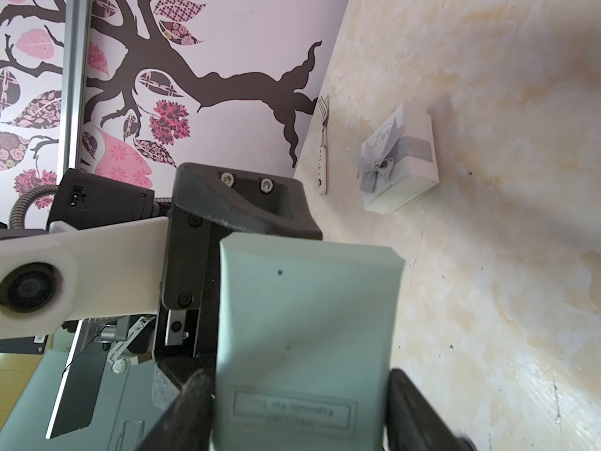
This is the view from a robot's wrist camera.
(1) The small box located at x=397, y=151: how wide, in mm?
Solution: 65 mm wide.
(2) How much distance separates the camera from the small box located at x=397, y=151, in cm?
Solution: 29.4 cm.
